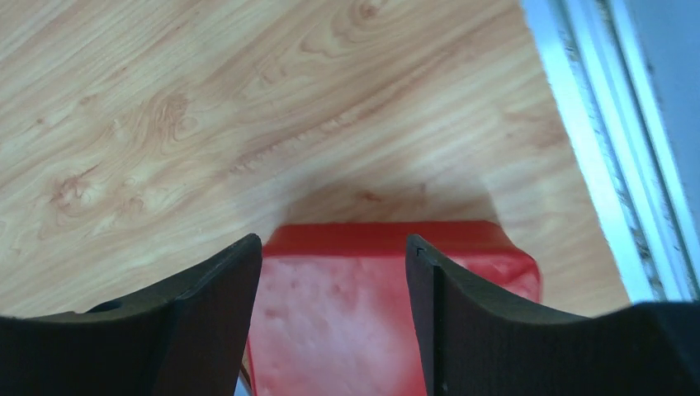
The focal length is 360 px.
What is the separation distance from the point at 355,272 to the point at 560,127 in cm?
16.6

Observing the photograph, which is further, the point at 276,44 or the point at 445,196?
the point at 445,196

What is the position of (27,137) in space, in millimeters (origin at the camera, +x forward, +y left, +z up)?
(277, 251, 46)

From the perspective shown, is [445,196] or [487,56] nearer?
[487,56]

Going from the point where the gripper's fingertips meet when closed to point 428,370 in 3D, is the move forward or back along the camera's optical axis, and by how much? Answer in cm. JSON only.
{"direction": "back", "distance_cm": 4.2}

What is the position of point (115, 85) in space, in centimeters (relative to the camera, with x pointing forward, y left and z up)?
(25.7, 16.9, 8.1)

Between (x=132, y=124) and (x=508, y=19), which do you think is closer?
(x=508, y=19)

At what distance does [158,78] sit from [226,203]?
0.101m

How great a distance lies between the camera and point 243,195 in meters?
0.274

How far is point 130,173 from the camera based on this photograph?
0.278 metres

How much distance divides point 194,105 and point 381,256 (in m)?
0.172

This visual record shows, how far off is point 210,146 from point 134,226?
101 millimetres

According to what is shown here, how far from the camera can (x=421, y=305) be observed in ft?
0.382

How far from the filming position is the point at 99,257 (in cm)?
30.7

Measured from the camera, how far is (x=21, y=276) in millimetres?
322

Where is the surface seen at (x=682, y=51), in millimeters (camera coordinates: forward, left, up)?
(231, -220, 95)

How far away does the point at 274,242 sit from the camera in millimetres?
233

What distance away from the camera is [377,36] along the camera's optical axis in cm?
22.9

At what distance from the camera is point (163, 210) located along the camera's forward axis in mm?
285

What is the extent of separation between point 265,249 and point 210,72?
0.427 ft

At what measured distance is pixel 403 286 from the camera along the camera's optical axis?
209mm

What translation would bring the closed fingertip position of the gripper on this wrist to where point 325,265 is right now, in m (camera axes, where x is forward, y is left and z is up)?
(0.063, 0.007, -0.022)

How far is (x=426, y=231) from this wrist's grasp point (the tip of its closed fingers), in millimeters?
114

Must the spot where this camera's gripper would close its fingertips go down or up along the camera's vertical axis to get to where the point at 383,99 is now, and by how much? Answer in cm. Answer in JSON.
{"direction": "up", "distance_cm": 8.5}

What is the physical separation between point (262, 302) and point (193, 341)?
0.144 metres
